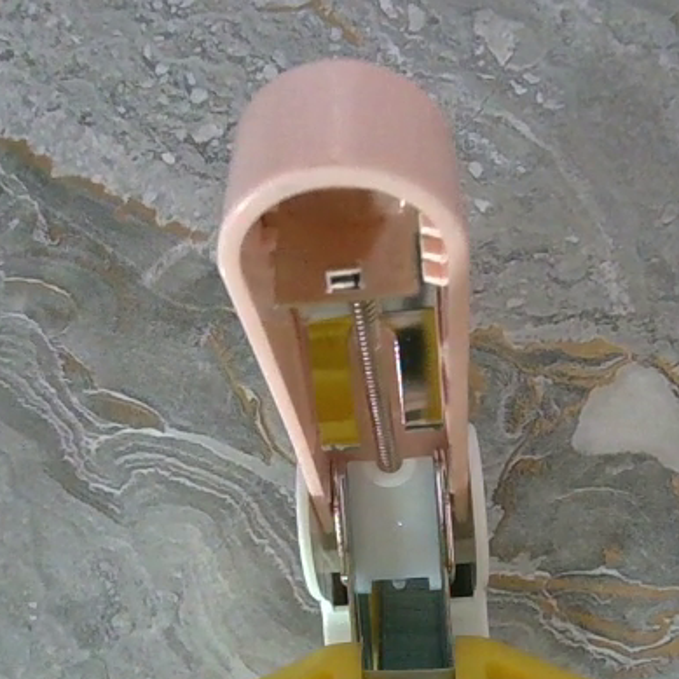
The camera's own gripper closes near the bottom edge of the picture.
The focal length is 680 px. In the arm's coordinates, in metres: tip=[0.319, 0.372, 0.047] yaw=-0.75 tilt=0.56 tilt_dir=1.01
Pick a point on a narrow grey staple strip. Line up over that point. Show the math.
Narrow grey staple strip: at (409, 615)
Going straight down, the gripper lands at: (409, 677)
Error right in the image: about 0.000 m
Error up in the image: about 0.008 m
Image right, in the arm's axes = (cos(yaw), sin(yaw)) = (cos(-0.75), sin(-0.75)) = (0.732, -0.682)
Image up, in the arm's axes = (-sin(yaw), cos(yaw)) = (0.682, 0.732)
Move = error right * image right + error up * image up = 0.000 * (0.732, -0.682) + 0.008 * (0.682, 0.732) = (0.005, 0.006) m
Target = tip + move = (0.319, 0.372) + (0.005, 0.006) = (0.324, 0.378) m
Length of the move = sqrt(0.005^2 + 0.006^2) = 0.008 m
Already lined up (within 0.02 m)? 0.008 < 0.02, so yes
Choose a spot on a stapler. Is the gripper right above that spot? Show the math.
Stapler: at (365, 402)
Going straight down, the gripper lands at: (409, 677)
Error right in the image: about -0.003 m
Error up in the image: about 0.037 m
Image right, in the arm's axes = (cos(yaw), sin(yaw)) = (cos(-0.75), sin(-0.75)) = (0.732, -0.682)
Image up, in the arm's axes = (-sin(yaw), cos(yaw)) = (0.682, 0.732)
Move = error right * image right + error up * image up = -0.003 * (0.732, -0.682) + 0.037 * (0.682, 0.732) = (0.023, 0.029) m
Target = tip + move = (0.319, 0.372) + (0.023, 0.029) = (0.342, 0.401) m
Length of the move = sqrt(0.023^2 + 0.029^2) = 0.037 m
Lined up (within 0.02 m)? 0.037 >= 0.02, so no
